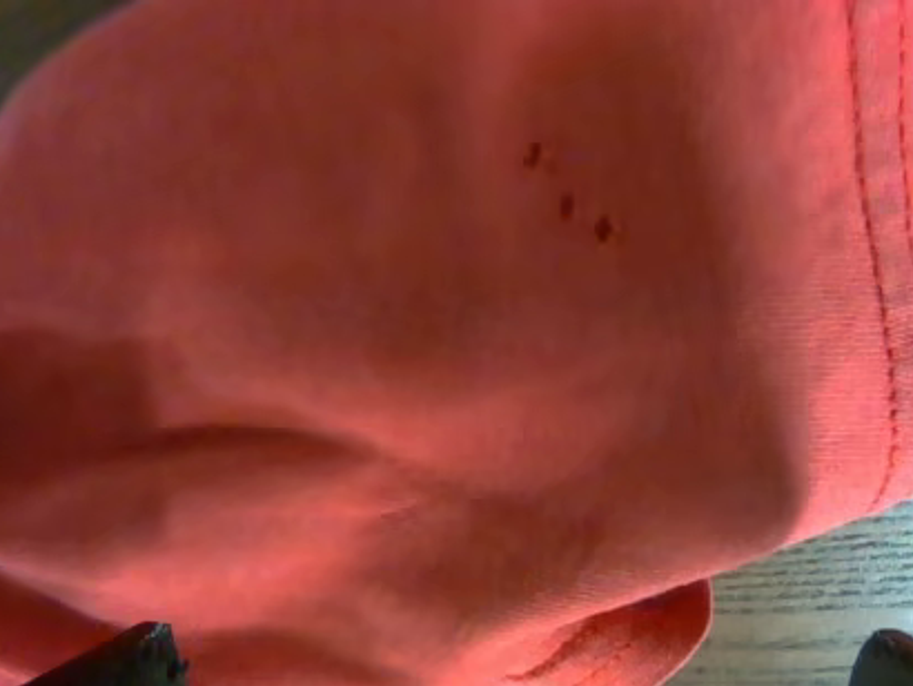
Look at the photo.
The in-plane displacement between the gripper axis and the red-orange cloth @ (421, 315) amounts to 1.6 cm to the left and 3.4 cm up.
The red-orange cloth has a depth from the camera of 12.0 cm.
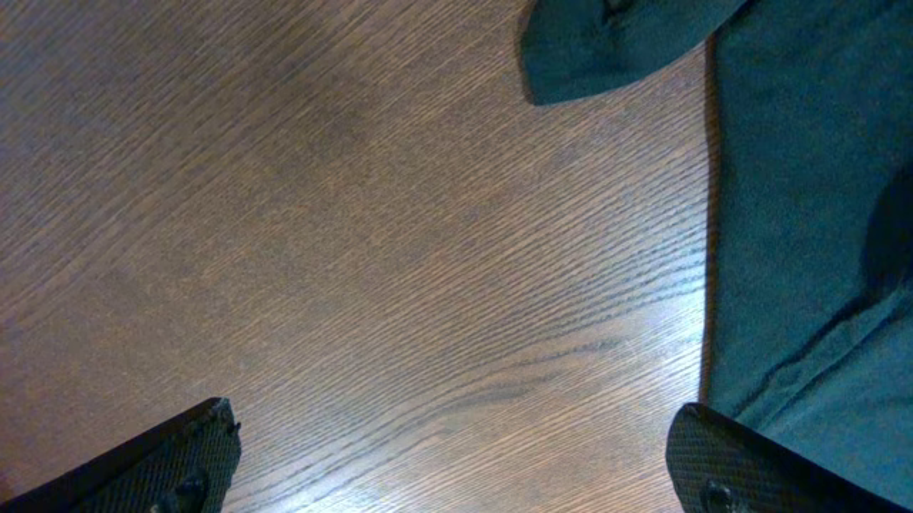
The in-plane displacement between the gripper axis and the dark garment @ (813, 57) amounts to 14.1 cm to the right and 6.7 cm up.
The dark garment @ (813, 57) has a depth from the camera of 18.0 cm.
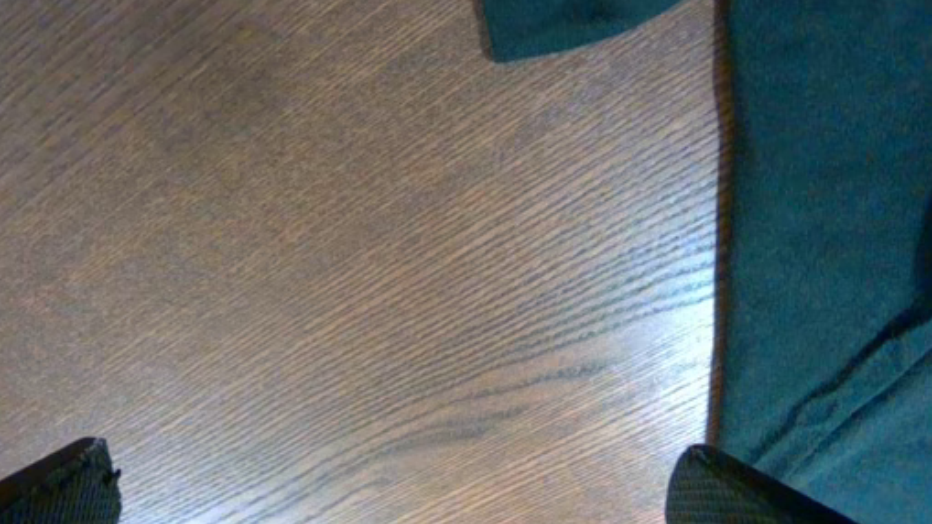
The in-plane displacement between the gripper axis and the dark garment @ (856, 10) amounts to 14.2 cm to the right and 6.4 cm up.
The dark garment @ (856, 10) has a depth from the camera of 18.0 cm.
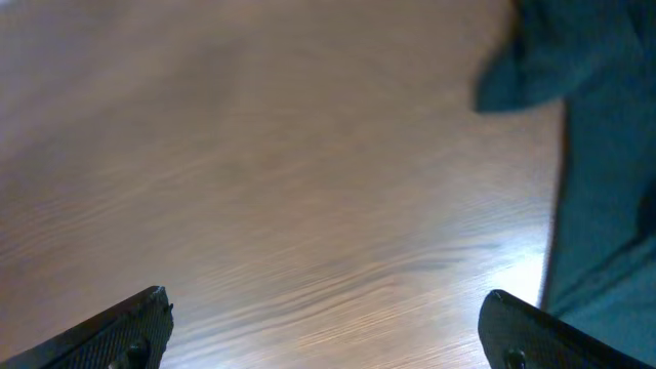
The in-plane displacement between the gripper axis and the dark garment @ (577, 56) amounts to 19.6 cm to the right and 5.4 cm up.
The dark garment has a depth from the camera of 25.8 cm.
